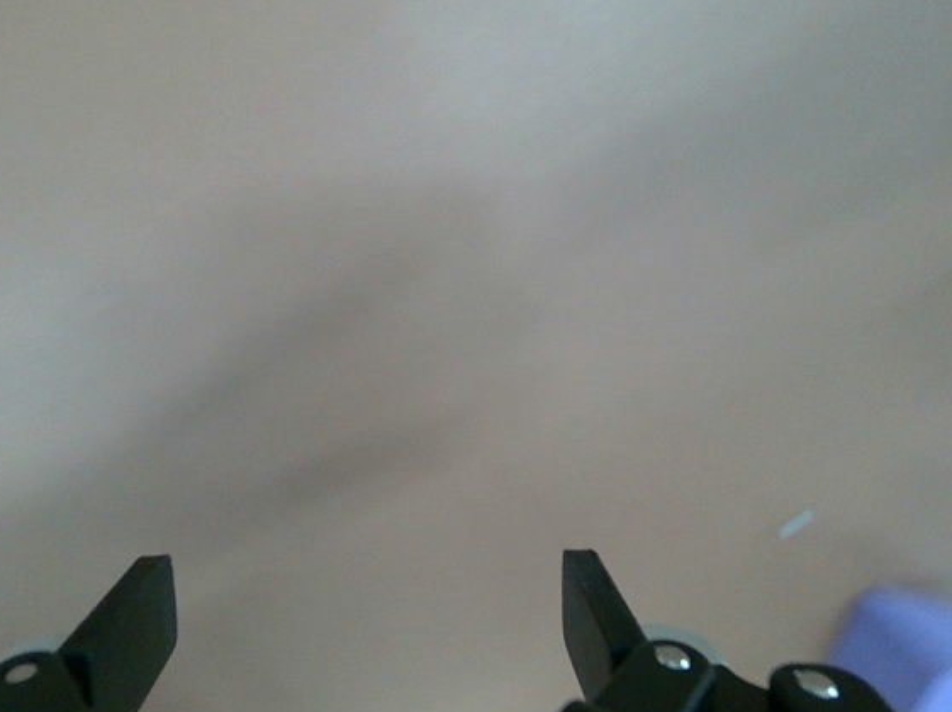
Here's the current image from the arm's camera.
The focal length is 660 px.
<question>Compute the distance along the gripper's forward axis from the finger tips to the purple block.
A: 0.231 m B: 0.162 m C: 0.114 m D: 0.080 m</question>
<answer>B</answer>
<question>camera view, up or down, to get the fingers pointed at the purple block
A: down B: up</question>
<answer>A</answer>
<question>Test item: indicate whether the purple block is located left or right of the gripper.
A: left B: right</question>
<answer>B</answer>
